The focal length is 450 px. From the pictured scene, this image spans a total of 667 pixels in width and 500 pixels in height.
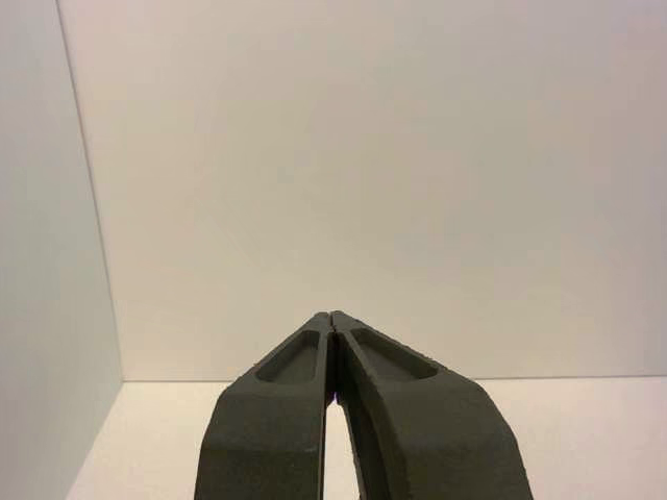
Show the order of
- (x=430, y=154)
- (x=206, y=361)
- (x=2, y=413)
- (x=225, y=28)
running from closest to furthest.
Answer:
(x=2, y=413) < (x=225, y=28) < (x=430, y=154) < (x=206, y=361)

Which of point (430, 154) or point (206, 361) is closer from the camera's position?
point (430, 154)

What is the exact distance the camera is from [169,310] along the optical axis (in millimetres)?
637

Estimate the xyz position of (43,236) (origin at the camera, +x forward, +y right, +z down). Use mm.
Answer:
(471, -319, -14)

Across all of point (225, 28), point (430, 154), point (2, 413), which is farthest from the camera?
point (430, 154)

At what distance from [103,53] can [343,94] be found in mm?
283

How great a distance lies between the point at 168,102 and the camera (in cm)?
52.6

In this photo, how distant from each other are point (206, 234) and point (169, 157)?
0.110m

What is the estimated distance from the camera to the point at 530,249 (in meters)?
0.617

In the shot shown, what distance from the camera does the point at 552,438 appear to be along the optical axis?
0.617 m

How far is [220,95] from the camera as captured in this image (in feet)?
1.721

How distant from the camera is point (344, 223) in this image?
58.6 cm

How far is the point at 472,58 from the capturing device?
20.34 inches

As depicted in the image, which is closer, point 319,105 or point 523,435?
point 319,105

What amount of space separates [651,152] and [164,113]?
59.6 cm

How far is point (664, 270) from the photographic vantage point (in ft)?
2.117

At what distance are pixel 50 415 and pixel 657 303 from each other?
0.810m

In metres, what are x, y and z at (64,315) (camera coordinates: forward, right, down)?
(0.512, -0.321, 0.078)

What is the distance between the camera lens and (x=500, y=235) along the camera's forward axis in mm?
605

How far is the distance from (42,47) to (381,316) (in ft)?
1.733

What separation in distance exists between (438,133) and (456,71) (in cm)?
7.1

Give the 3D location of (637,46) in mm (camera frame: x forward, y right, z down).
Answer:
(526, 338, -228)

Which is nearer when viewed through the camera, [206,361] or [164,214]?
[164,214]
